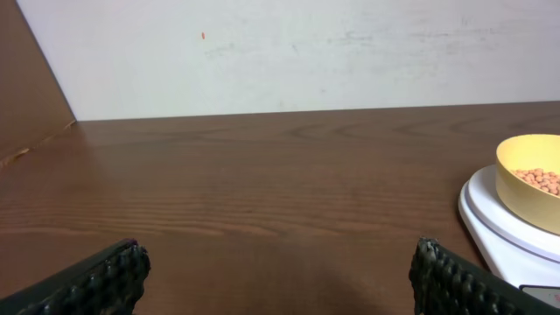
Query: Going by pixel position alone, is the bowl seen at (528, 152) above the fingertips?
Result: Yes
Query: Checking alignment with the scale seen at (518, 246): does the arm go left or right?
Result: Right
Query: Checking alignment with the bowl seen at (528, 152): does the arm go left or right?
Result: Right
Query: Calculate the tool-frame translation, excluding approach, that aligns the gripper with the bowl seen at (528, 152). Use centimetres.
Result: 26.3 centimetres right and 5.5 centimetres down
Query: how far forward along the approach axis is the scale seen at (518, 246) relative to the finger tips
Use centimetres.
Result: Around 12.1 centimetres
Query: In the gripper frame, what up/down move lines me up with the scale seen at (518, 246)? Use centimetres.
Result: 11.0 centimetres down
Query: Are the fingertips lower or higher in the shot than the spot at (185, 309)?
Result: Higher
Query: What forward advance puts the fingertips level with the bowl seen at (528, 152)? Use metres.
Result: Around 0.202 metres
